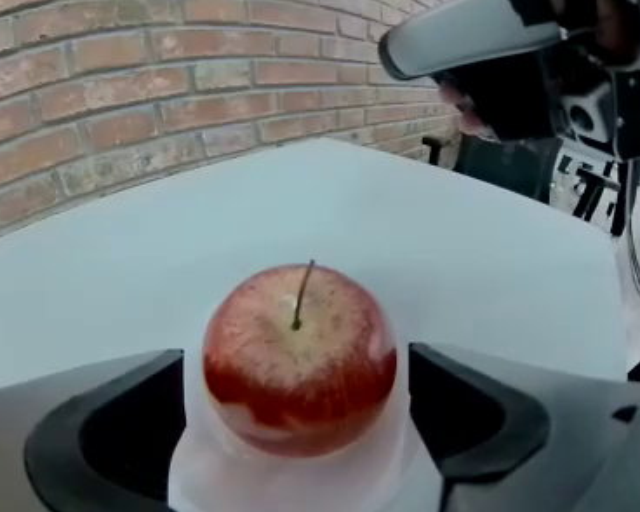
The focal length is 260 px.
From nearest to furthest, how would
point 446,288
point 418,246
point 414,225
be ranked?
1. point 446,288
2. point 418,246
3. point 414,225

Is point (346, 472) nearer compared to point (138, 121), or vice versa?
point (346, 472)

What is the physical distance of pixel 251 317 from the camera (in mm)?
85

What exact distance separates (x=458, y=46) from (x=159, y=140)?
1.413ft

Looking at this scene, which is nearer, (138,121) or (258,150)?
(138,121)

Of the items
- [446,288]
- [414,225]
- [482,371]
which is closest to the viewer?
[482,371]

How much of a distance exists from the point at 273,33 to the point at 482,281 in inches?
20.79

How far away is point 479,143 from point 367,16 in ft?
2.608

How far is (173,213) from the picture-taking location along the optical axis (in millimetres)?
299

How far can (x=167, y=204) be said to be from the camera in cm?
31.7

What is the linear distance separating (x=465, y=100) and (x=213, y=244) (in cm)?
24.8

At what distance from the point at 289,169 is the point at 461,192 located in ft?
0.898

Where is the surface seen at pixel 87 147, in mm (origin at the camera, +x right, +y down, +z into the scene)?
(-338, -152, 281)

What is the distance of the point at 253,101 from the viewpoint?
1.429 feet

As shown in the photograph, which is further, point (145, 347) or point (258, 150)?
point (258, 150)

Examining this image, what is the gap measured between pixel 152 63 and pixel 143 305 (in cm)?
36.0

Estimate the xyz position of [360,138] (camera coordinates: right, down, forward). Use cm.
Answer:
(12.0, -33.6, 70.2)

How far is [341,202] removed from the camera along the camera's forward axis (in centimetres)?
32.9

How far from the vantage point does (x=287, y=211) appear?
1.016 ft

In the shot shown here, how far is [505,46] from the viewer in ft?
0.240

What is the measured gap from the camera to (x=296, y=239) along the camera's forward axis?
0.873ft

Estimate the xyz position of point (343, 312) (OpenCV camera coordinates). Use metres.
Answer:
(0.008, 0.020, 0.090)

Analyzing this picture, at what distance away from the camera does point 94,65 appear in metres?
0.233
